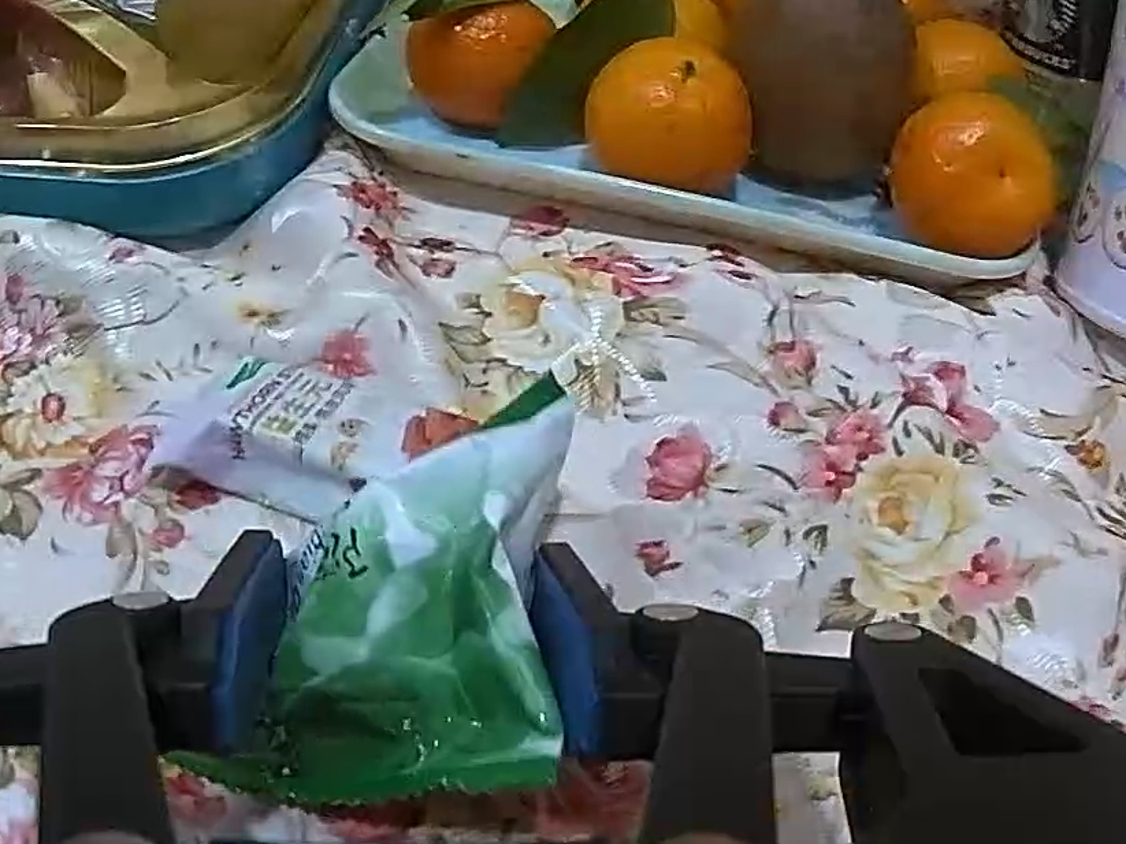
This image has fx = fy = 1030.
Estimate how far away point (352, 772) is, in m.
0.115
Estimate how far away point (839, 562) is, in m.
0.170
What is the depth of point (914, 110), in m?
0.239
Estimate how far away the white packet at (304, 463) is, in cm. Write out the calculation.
Real span: about 2.9 cm
Edges: (288, 512), (334, 374)
Apparent span = sqrt((334 - 288)^2 + (512 - 374)^2) = 145 px
Distance from the camera = focal length * real span / apparent span = 1030 * 2.9 / 145 = 20.6 cm
